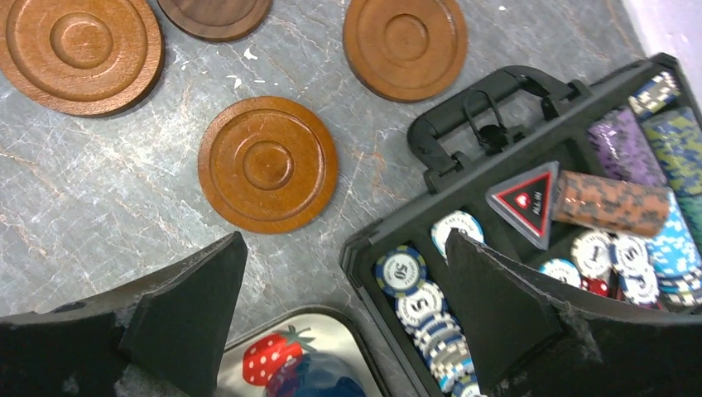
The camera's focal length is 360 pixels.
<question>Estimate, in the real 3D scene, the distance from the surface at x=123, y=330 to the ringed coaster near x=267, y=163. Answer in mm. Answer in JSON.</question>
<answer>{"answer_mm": 227}</answer>
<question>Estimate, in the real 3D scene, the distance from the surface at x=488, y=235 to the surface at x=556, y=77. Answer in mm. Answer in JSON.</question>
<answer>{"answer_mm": 181}</answer>
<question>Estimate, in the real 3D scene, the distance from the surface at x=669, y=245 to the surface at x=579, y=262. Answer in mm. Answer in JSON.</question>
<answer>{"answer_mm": 78}</answer>
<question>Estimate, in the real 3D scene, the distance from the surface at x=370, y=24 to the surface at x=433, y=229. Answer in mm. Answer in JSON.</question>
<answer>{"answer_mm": 177}</answer>
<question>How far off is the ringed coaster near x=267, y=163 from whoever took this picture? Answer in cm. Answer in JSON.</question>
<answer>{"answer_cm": 28.8}</answer>
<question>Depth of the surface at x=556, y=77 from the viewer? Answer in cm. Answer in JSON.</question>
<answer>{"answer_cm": 34.0}</answer>
